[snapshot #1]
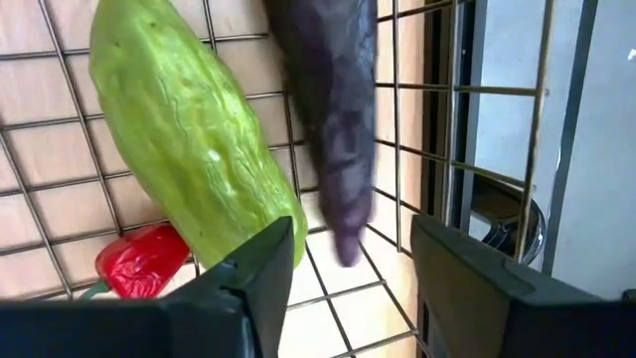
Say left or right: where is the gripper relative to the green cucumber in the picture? Right.
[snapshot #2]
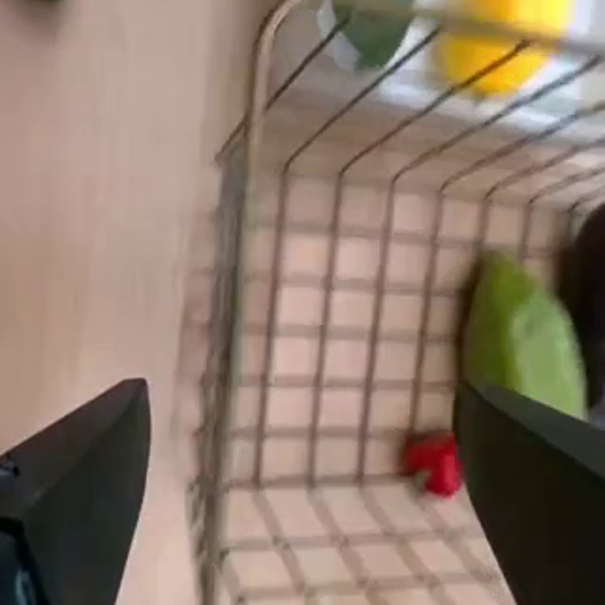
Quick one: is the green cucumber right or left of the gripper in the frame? Right.
